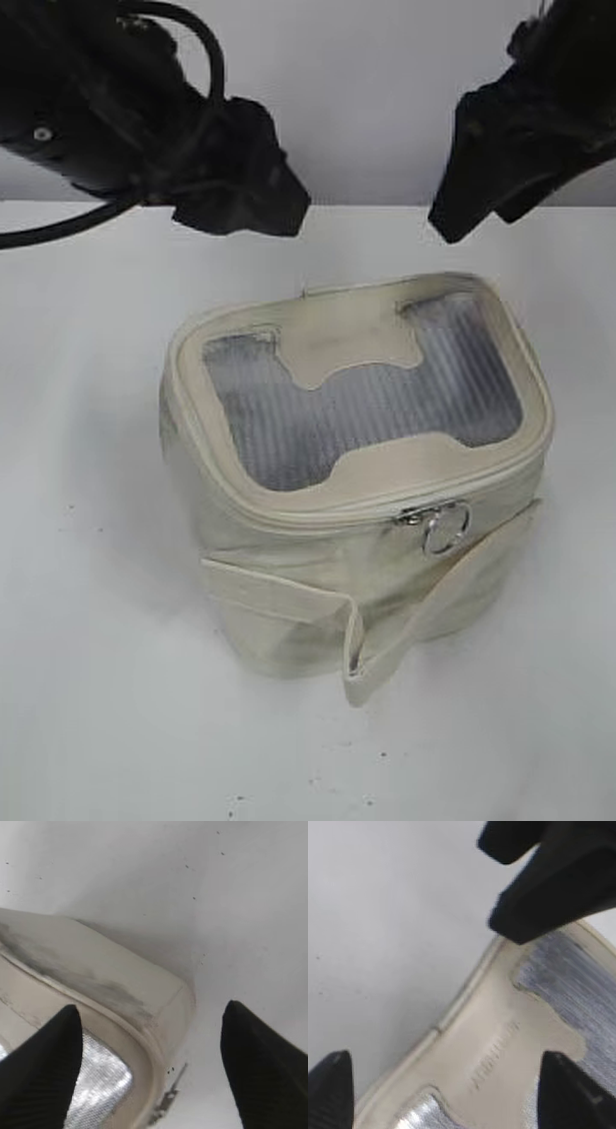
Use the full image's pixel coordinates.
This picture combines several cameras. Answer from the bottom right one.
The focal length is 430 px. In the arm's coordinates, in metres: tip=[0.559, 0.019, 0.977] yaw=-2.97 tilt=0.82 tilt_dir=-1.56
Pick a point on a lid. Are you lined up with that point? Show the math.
Lid: at (507, 1069)
Where the gripper would land if lowered straight down: (412, 1121)
Error right in the image ≈ 0.043 m
Error up in the image ≈ 0.024 m
Image right, in the arm's axes = (cos(yaw), sin(yaw)) = (cos(-2.97), sin(-2.97)) = (-0.985, -0.171)
Image up, in the arm's axes = (-sin(yaw), cos(yaw)) = (0.171, -0.985)
Move = error right × image right + error up × image up = 0.043 × (-0.985, -0.171) + 0.024 × (0.171, -0.985) = (-0.038, -0.031) m
Goal = tip + move = (0.559, 0.019) + (-0.038, -0.031) = (0.521, -0.012) m
Length of the move = √((-0.038)² + (-0.031)²) = 0.049 m
Lined up (within 0.02 m)? 0.049 ≥ 0.02, so no
